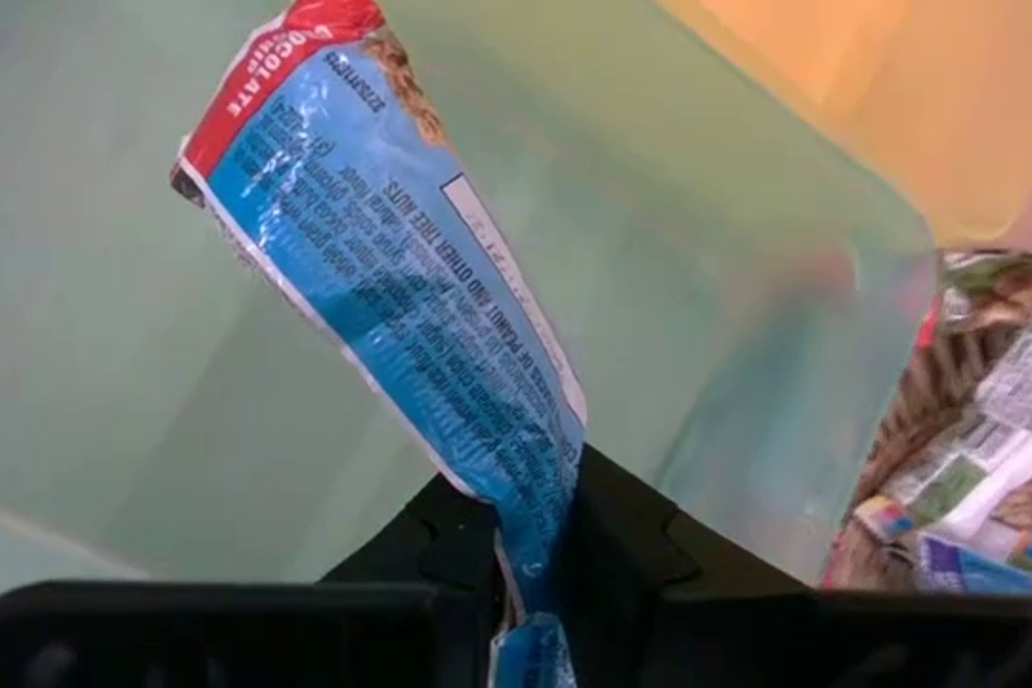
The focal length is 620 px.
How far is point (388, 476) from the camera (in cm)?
17.9
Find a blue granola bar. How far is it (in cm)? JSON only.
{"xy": [394, 270], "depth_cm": 7.0}
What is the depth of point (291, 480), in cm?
17.1
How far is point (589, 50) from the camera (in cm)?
20.5
